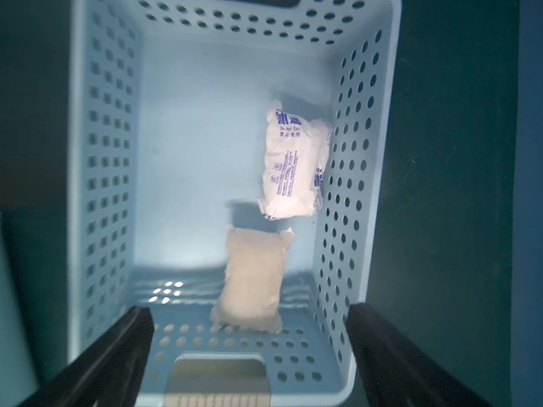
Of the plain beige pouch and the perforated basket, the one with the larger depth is the plain beige pouch.
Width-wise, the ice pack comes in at 6cm.
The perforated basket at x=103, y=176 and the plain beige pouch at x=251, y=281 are 15cm apart.
